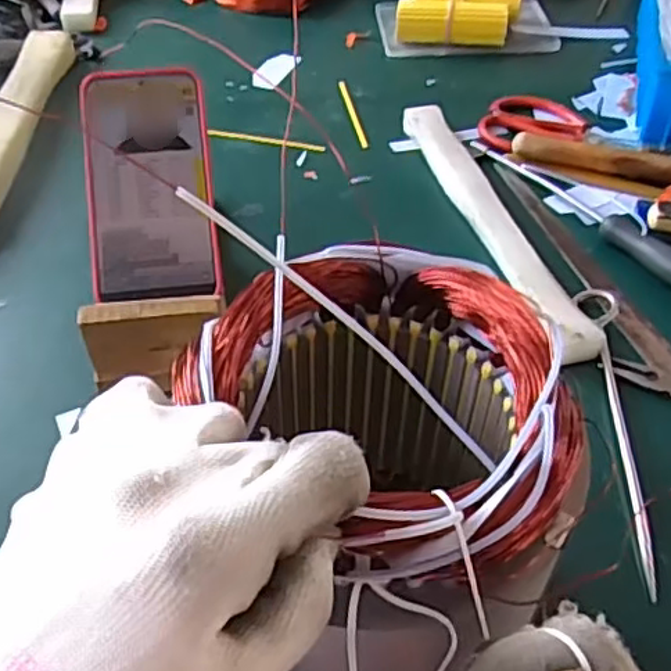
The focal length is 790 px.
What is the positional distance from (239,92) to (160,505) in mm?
616

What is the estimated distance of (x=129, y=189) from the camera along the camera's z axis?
1.682 ft

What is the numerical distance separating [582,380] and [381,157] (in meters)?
0.277

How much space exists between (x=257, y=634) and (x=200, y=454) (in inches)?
1.83

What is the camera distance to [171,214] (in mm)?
515

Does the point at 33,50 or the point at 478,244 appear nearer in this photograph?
the point at 478,244

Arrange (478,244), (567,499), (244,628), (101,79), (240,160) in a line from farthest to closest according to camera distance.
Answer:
(240,160)
(478,244)
(101,79)
(567,499)
(244,628)

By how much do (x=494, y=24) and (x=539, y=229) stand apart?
0.921 feet

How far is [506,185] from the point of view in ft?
2.051

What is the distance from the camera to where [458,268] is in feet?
1.021

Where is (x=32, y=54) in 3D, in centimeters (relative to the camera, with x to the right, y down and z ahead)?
(-28.2, -26.2, 73.4)

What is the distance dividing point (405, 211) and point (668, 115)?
0.227 metres

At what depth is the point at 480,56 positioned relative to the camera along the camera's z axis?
0.787 meters

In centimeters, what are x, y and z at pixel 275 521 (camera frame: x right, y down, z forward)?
(-1.4, 4.3, 18.3)

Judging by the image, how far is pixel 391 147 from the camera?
0.675 metres

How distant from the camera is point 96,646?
172 mm

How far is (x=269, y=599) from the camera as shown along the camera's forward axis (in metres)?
0.201

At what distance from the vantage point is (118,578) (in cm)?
17.5

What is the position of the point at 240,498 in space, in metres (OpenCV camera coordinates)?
(-0.022, 0.038, 0.185)

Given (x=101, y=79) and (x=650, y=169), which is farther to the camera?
(x=650, y=169)

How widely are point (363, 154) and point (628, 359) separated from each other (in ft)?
0.948

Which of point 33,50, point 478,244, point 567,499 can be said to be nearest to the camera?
point 567,499

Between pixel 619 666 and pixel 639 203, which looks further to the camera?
pixel 639 203
